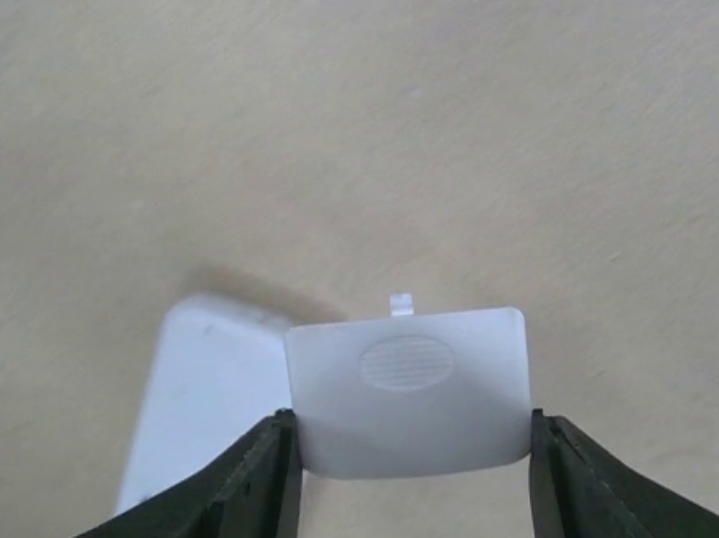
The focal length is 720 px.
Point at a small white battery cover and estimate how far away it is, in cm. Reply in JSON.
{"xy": [407, 380], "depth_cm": 14.4}
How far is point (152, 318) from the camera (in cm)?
22.1
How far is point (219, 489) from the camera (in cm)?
9.6
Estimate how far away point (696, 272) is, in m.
0.207
